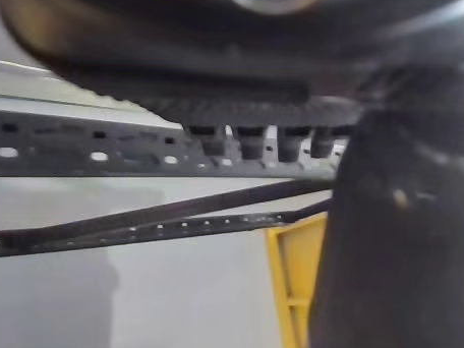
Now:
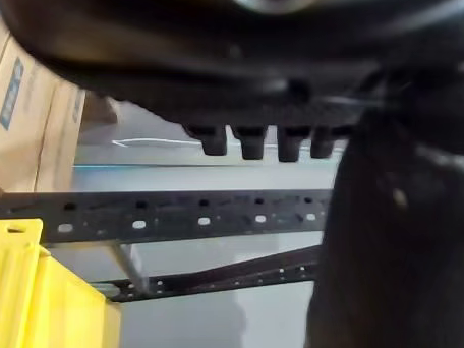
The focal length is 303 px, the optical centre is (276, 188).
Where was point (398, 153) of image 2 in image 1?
on the gripper
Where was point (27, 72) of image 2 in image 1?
out of view
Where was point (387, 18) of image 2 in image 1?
on the gripper
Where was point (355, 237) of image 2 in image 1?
on the gripper
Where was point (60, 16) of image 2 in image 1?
on the gripper
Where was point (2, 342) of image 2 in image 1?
out of view
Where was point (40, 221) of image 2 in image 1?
out of view
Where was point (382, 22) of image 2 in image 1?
on the gripper
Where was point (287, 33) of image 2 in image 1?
on the gripper
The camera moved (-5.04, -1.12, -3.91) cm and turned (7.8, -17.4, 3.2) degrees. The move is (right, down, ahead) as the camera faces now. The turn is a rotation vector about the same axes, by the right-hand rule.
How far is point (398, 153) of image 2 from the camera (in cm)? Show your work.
In image 1: it moves with the camera, so can't triangulate
Depth ≈ 5.0 cm
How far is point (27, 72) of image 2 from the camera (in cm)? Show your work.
In image 1: out of view, so can't triangulate
Depth ≈ 46.9 cm
